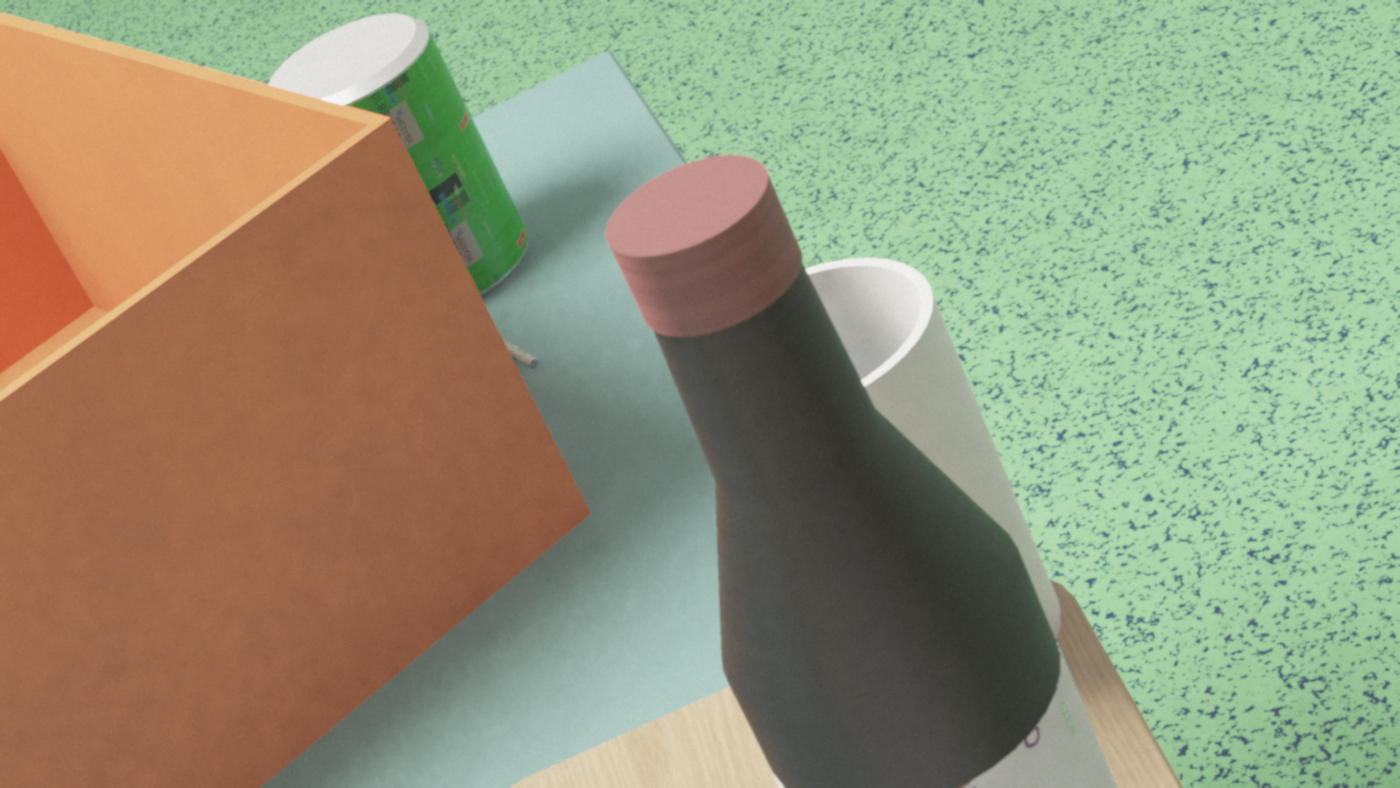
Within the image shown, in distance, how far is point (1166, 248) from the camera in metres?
2.20

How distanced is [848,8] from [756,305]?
7.580 ft

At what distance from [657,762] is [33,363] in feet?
2.05

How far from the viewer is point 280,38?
327.4 centimetres

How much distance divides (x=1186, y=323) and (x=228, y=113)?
3.936ft

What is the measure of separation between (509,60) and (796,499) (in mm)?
2507

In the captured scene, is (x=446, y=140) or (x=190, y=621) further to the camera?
(x=446, y=140)

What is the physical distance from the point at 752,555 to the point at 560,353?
2.024ft

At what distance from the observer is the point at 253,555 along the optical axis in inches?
36.92

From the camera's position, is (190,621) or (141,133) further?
(141,133)

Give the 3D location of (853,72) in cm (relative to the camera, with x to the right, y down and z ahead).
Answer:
(14.2, -29.8, 264.6)

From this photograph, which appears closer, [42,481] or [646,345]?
[42,481]

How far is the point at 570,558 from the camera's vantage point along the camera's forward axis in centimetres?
100.0

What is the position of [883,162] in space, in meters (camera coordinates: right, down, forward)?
(0.160, -0.201, 2.482)

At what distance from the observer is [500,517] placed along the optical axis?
995mm

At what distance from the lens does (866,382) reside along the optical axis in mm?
670

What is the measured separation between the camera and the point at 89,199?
1221 millimetres

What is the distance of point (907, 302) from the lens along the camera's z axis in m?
0.71

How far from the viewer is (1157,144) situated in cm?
232.9

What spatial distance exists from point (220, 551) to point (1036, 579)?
12.51 inches

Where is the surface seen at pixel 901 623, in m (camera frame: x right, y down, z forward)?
(0.036, 0.041, 0.507)
